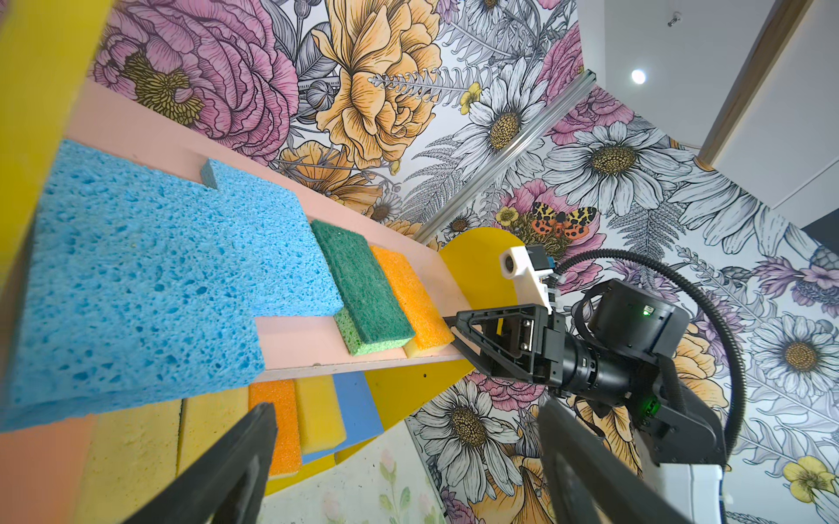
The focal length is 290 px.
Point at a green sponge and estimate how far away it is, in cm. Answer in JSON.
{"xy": [374, 326], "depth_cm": 22.8}
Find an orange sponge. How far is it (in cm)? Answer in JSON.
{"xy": [275, 391], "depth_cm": 41.9}
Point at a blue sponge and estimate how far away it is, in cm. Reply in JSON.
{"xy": [150, 270], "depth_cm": 13.2}
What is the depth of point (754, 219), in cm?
59.3
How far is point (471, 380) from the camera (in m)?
0.84
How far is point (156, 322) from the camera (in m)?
0.12
